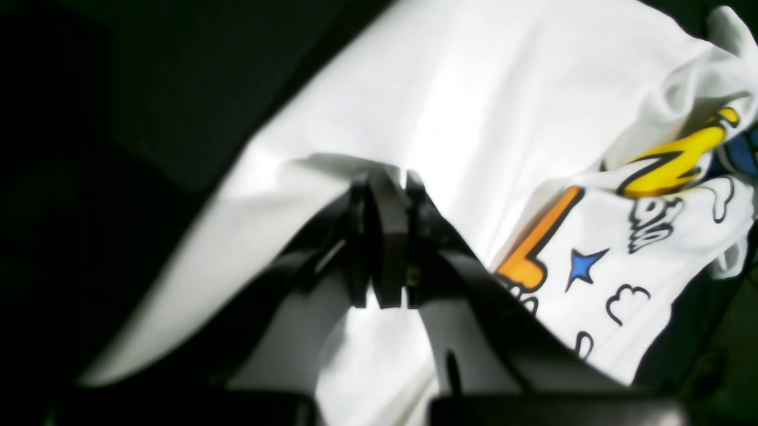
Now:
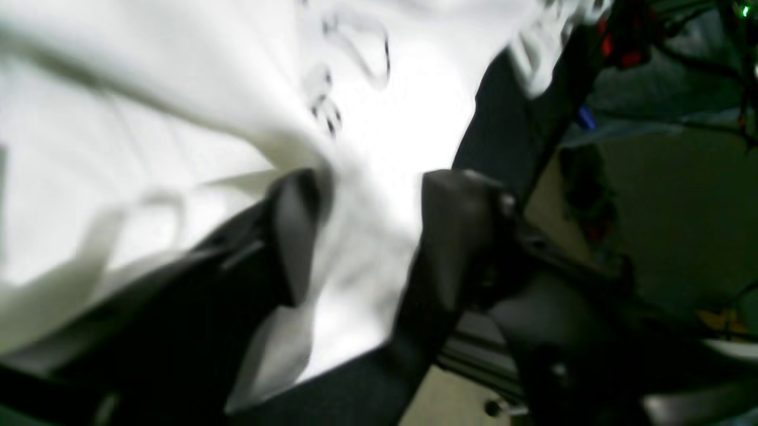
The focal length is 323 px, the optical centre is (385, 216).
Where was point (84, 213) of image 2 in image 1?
out of view
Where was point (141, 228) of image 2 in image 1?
out of view
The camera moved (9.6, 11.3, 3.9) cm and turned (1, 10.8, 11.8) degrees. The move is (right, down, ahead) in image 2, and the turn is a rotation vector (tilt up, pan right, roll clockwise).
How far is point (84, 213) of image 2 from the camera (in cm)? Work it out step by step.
Match in image 1: out of view, so can't triangulate
Estimated depth ≈ 9.7 cm
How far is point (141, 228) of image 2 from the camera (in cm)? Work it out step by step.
Match in image 1: out of view, so can't triangulate
Estimated depth ≈ 10.6 cm
